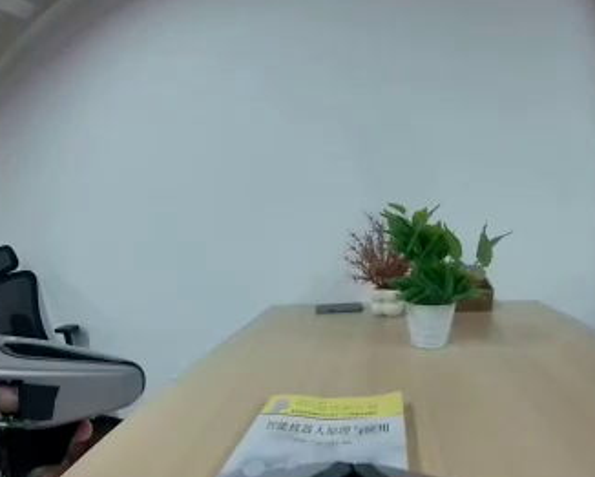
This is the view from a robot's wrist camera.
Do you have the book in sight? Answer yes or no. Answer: Yes
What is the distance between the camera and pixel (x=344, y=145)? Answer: 971 millimeters
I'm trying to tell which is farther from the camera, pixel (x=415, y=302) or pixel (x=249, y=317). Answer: Pixel (x=249, y=317)
